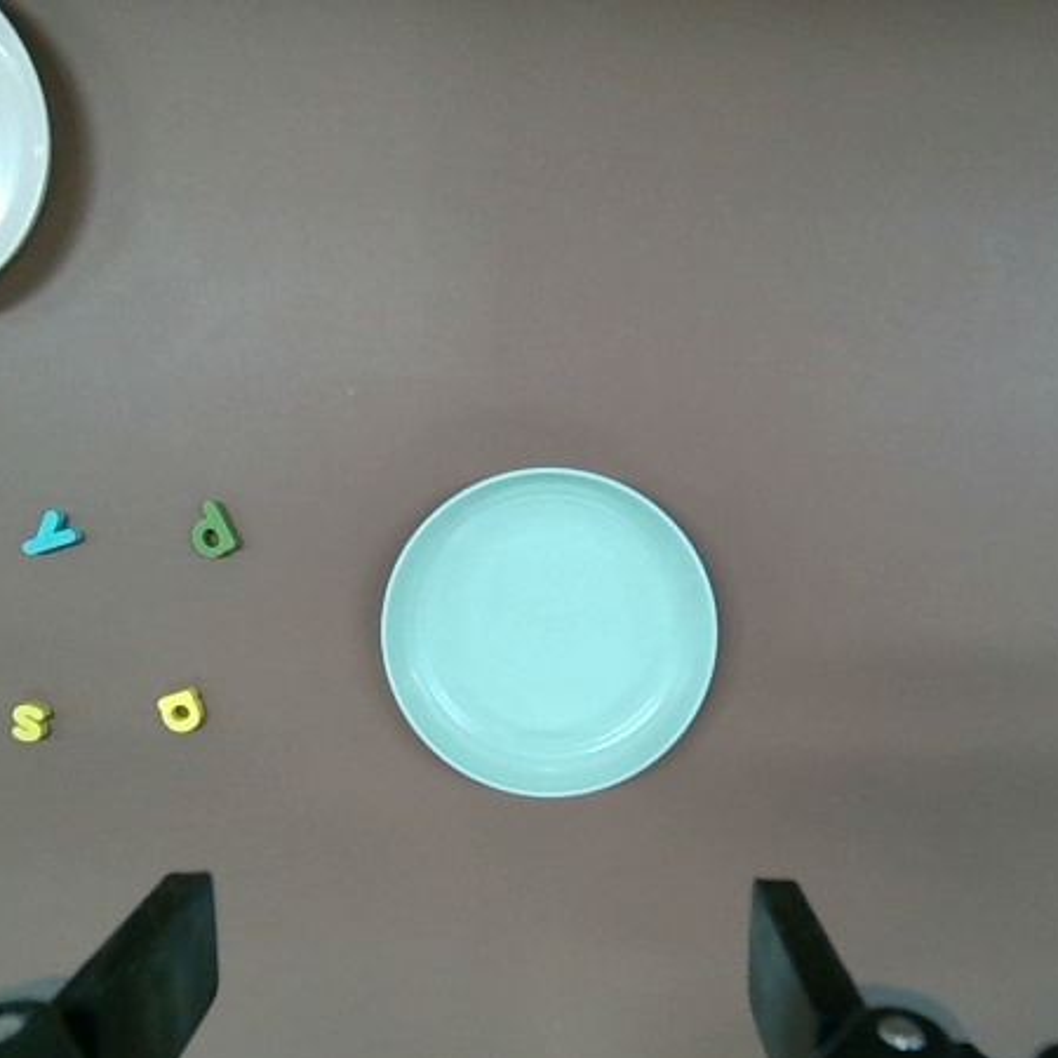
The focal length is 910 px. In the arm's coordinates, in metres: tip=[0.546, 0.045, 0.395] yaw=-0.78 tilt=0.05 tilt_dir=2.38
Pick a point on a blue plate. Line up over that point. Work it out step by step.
Blue plate: at (548, 605)
Where the gripper would land: (560, 590)
Offset right in the picture: about -0.007 m
Offset up in the picture: about -0.008 m
Picture right, in the arm's axes = (cos(yaw), sin(yaw)) = (cos(-0.78), sin(-0.78)) = (0.711, -0.703)
Picture up, in the arm's axes = (-sin(yaw), cos(yaw)) = (0.703, 0.711)
Move = offset right * picture right + offset up * picture up = -0.007 * (0.711, -0.703) + (-0.008) * (0.703, 0.711) = (-0.011, -0.001) m
Goal = tip + move = (0.546, 0.045) + (-0.011, -0.001) = (0.535, 0.044) m
Distance to move = sqrt((-0.011)^2 + (-0.001)^2) = 0.011 m
Lined up already (within 0.02 m)? 0.011 < 0.02, so yes
